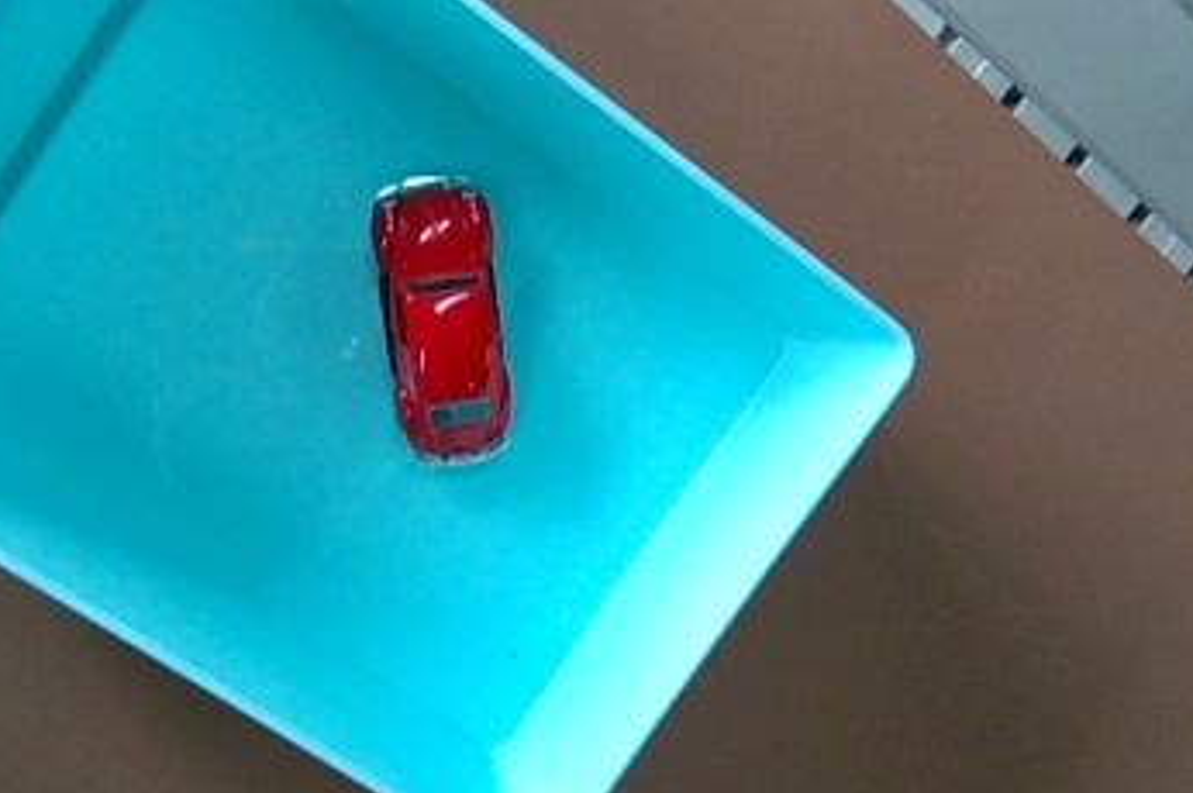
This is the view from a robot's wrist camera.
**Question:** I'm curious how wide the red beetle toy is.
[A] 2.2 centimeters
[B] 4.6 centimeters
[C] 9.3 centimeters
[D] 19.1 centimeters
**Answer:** B

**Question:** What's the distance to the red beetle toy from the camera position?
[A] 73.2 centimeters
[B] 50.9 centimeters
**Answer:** B

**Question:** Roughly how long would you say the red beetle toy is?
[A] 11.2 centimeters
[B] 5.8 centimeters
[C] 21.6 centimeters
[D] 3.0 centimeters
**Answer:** A

